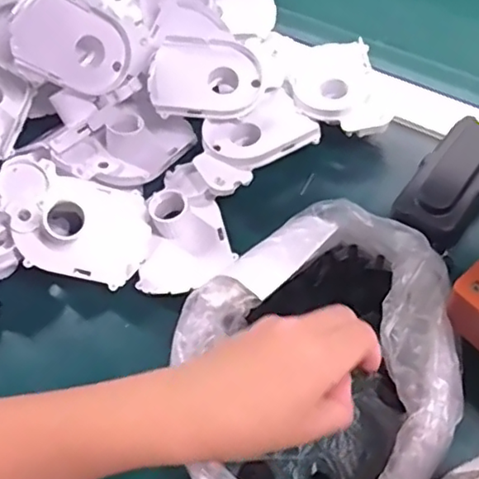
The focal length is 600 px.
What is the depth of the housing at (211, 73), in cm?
46.8
